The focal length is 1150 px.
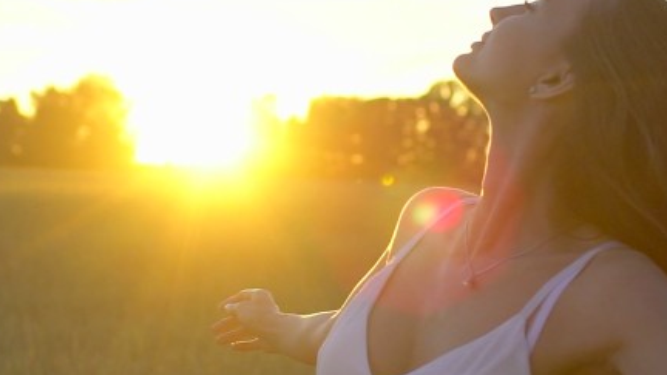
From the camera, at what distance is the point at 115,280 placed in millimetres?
11134

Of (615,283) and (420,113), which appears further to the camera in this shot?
(420,113)

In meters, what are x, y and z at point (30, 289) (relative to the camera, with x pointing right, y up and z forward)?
(-2.68, -0.90, 10.08)

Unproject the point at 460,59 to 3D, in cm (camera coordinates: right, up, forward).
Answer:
(24, 24, 219)

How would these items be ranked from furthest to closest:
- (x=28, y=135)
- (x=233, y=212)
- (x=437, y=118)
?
(x=28, y=135) > (x=437, y=118) > (x=233, y=212)

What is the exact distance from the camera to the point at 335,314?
2.37 m

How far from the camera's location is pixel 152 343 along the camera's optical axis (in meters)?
7.19

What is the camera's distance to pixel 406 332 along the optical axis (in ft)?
6.63

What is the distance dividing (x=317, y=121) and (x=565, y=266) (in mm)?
50212

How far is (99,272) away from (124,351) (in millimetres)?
5271

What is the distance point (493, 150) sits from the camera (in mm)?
2112

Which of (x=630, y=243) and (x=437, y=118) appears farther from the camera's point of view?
(x=437, y=118)

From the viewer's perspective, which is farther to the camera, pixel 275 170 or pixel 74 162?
pixel 74 162

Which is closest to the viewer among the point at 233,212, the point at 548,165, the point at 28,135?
the point at 548,165

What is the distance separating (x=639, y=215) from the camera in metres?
1.88

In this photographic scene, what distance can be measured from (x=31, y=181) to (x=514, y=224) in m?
37.5

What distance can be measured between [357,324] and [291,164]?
2145 inches

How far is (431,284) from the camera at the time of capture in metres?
2.11

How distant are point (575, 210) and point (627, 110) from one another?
22 cm

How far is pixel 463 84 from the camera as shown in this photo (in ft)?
7.28

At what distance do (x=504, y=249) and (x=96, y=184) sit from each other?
39.0m

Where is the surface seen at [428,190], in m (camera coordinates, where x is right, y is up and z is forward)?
(0.19, -0.01, 2.35)

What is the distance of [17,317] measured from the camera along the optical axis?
27.8 ft
